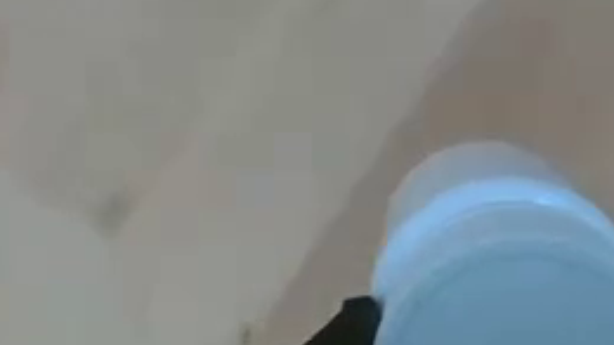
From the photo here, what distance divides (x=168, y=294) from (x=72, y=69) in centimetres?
6.6

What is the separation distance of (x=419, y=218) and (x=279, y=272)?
0.396ft

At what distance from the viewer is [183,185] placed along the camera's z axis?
21.7 centimetres

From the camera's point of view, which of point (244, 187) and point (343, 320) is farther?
point (244, 187)

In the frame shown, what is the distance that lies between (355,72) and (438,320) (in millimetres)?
132

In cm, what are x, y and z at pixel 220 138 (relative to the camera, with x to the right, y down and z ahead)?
(-2.2, -0.9, 21.5)

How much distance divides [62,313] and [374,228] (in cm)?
9.0

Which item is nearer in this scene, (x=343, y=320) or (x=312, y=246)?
(x=343, y=320)

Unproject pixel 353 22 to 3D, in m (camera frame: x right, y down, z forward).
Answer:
(0.013, -0.040, 0.207)

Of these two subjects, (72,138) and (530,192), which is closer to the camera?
(530,192)

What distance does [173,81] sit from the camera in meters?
0.213

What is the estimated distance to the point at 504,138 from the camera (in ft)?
0.693

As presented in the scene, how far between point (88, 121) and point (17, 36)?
0.028 m

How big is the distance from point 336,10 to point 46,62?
77mm

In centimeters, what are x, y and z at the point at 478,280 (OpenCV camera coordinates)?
(2.0, 1.2, 8.5)

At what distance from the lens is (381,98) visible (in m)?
0.210

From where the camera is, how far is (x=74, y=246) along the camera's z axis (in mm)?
222

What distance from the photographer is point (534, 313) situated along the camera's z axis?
0.084 metres

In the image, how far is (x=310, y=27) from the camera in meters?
0.208

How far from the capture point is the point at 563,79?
207mm

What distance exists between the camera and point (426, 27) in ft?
0.678
